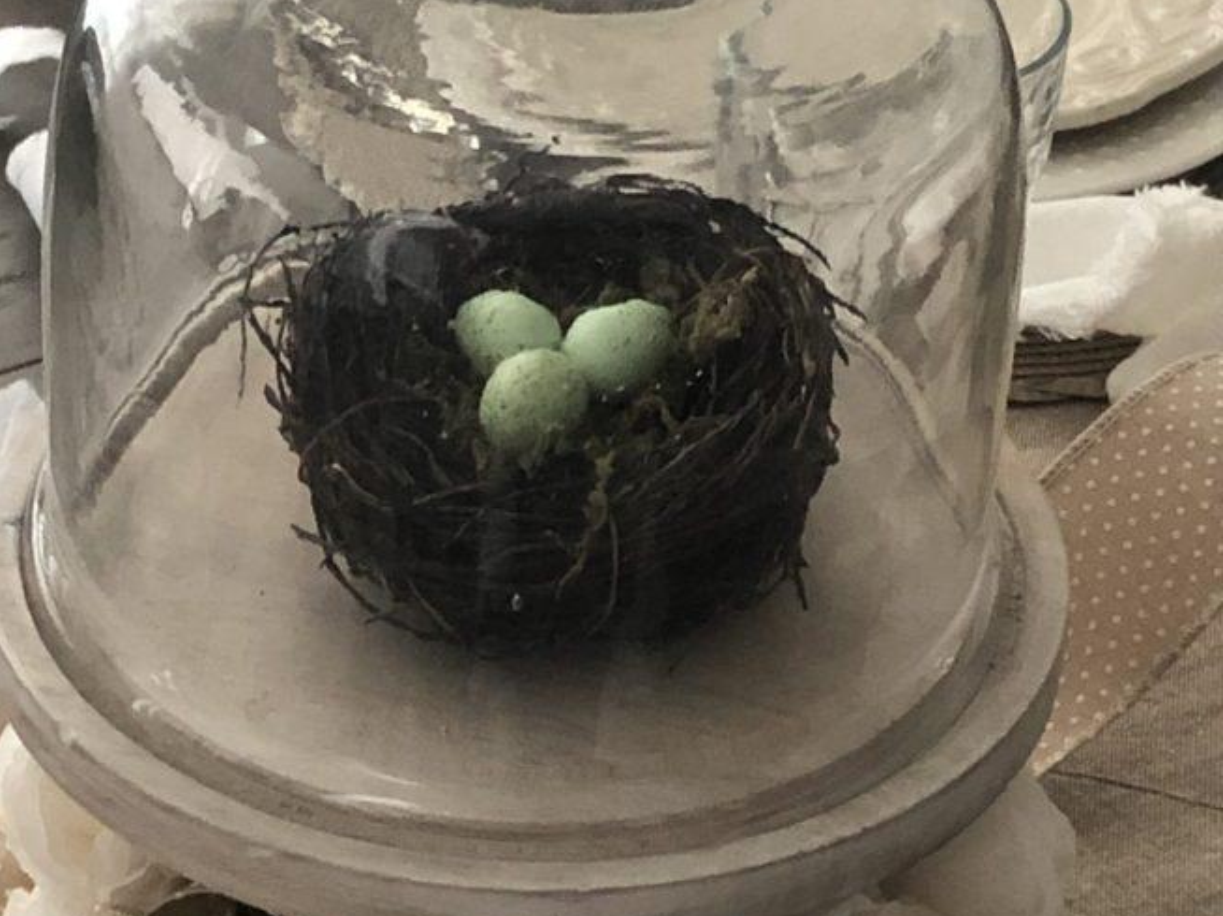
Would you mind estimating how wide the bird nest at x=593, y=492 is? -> 14.0 cm
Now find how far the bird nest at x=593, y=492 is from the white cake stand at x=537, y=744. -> 6.3 cm
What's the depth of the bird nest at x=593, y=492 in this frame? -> 88.2 cm
